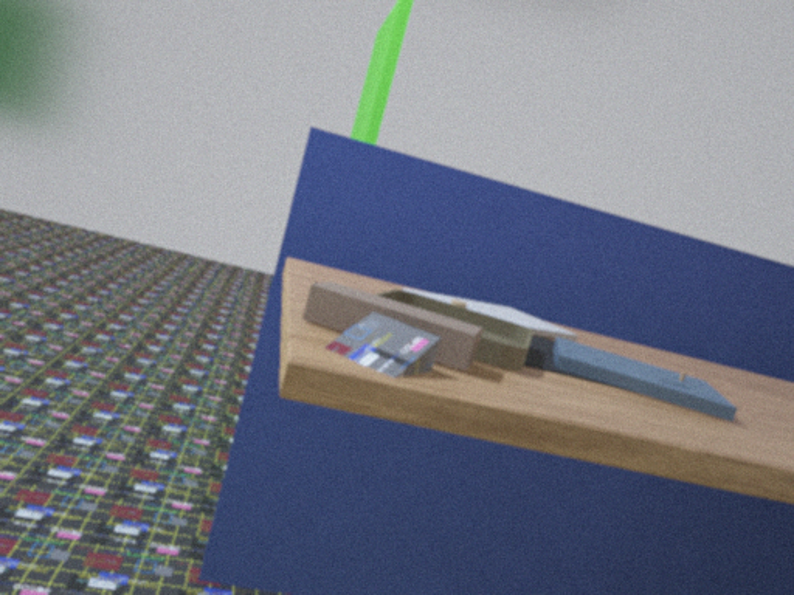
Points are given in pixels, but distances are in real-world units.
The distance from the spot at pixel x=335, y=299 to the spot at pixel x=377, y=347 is 81 millimeters.
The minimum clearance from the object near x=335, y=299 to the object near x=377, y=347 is 9 millimeters.
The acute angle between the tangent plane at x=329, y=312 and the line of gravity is 0°.
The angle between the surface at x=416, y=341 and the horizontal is 26°.
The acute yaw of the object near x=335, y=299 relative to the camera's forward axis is 77°.
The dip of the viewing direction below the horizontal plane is 8°.
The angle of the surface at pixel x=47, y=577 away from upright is 90°.
